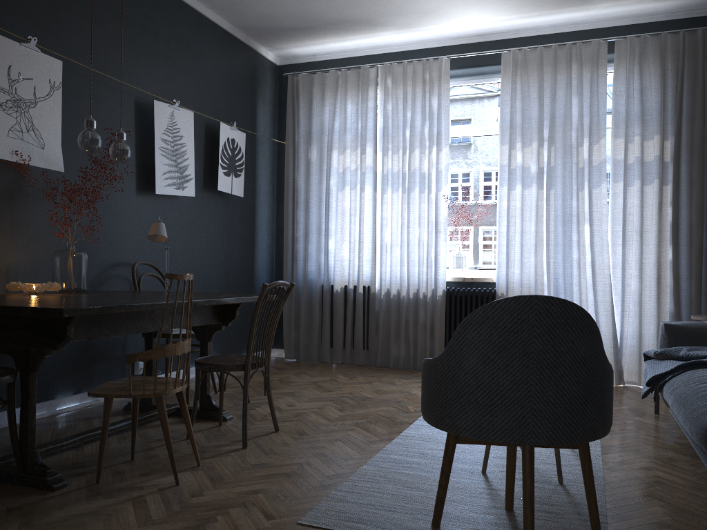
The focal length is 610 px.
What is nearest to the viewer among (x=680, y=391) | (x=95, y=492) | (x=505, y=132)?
(x=95, y=492)

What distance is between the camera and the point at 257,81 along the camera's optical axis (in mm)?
5821

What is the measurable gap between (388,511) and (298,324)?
3.81m

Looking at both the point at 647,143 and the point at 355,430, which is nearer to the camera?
the point at 355,430

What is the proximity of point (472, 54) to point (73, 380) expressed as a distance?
407cm

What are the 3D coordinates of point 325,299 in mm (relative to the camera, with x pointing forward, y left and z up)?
(5801, 265, -238)

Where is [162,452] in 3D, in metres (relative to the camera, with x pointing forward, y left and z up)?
(2.89, 0.90, -0.84)

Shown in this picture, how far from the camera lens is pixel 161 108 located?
437 cm

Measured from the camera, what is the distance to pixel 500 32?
538cm

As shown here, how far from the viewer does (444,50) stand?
5591 mm

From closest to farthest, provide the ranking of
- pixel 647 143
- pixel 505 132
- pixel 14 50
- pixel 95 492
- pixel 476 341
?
pixel 476 341
pixel 95 492
pixel 14 50
pixel 647 143
pixel 505 132

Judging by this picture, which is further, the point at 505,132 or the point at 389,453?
the point at 505,132

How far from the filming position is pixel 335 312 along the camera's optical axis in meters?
5.76

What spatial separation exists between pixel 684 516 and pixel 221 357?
2234mm

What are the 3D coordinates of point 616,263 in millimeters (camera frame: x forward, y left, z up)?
(4905, -2110, 92)

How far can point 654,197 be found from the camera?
15.8 ft

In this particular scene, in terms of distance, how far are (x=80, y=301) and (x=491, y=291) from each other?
357 centimetres

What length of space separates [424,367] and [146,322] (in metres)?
1.47

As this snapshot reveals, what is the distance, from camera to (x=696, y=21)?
4.87 m

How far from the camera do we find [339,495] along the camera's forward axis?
7.76 feet

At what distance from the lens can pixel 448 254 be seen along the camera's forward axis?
5791 millimetres

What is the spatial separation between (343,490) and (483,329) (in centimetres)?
99

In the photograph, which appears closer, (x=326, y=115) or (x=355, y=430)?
(x=355, y=430)
